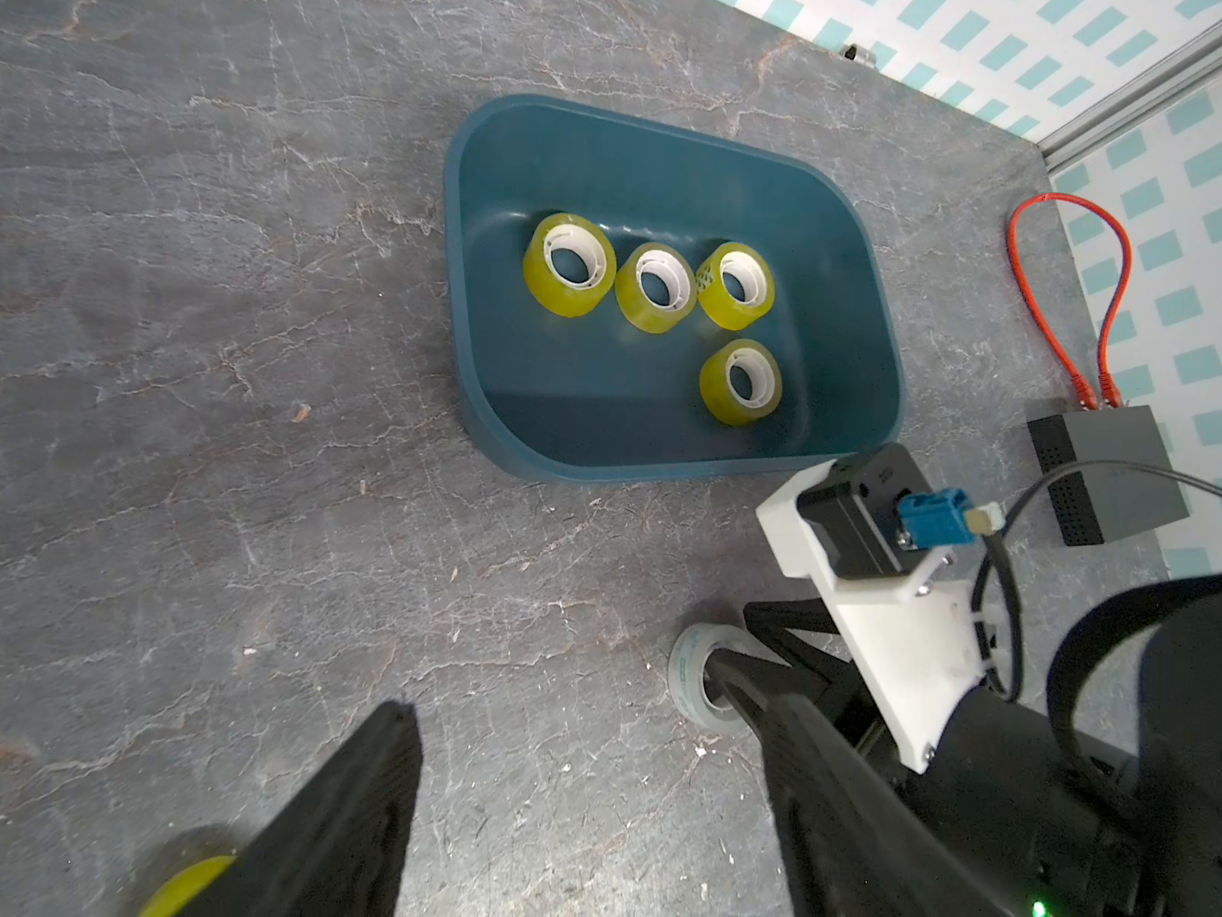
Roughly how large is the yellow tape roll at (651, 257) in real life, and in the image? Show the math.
Physical span: about 4.4 cm
Opposite edges: (629, 257), (680, 319)
Apparent span = sqrt((680 - 629)^2 + (319 - 257)^2) = 80 px
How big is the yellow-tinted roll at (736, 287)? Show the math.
Physical span: about 4.7 cm
Opposite edges: (709, 257), (761, 316)
Apparent span = sqrt((761 - 709)^2 + (316 - 257)^2) = 79 px
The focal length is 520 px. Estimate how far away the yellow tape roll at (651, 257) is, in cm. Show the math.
Depth = focal length * physical span / apparent span = 520 * 4.4 / 80 = 28.6 cm
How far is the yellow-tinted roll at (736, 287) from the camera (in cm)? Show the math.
Depth = focal length * physical span / apparent span = 520 * 4.7 / 79 = 30.9 cm
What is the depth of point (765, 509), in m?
0.184
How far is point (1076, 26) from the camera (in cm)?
49.3
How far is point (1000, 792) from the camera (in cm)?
16.1
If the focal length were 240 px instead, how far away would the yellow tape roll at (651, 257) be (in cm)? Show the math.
Depth = focal length * physical span / apparent span = 240 * 4.4 / 80 = 13.2 cm
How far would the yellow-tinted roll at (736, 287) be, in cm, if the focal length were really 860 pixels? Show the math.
Depth = focal length * physical span / apparent span = 860 * 4.7 / 79 = 51.2 cm
